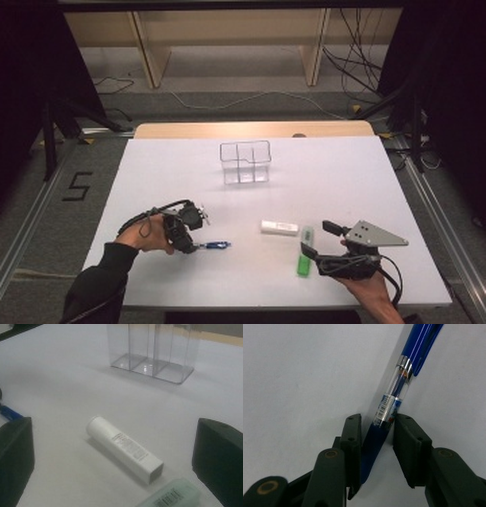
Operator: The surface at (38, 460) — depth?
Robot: 0.233 m.
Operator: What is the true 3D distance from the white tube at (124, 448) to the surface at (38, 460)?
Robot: 0.094 m.
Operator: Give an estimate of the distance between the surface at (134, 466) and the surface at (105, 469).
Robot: 0.032 m.
